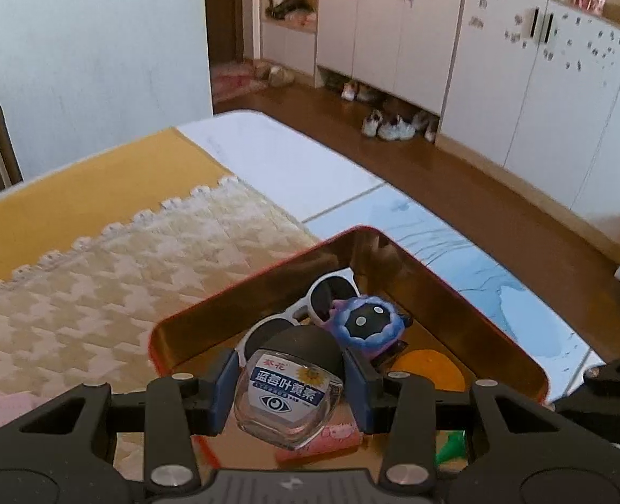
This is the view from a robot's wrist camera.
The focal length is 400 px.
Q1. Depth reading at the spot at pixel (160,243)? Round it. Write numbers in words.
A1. thirty-six centimetres

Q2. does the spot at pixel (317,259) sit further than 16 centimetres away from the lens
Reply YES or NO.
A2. YES

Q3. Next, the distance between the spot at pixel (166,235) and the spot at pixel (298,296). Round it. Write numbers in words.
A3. sixteen centimetres

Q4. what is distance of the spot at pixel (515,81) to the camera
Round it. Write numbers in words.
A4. one hundred fifty-three centimetres

